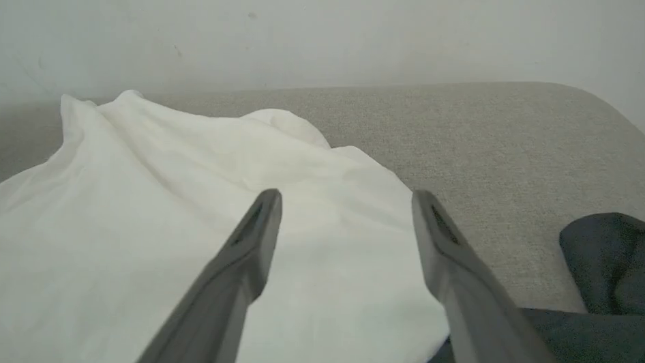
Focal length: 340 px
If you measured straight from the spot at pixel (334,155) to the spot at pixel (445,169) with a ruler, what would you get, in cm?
About 9.5 cm.
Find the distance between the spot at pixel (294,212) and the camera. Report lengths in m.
Depth: 0.238 m.
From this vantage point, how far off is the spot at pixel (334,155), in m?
I'd say 0.255 m.
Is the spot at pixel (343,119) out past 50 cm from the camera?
No.
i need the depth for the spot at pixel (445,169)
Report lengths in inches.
Maybe 10.7 in.
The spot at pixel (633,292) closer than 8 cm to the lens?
No.
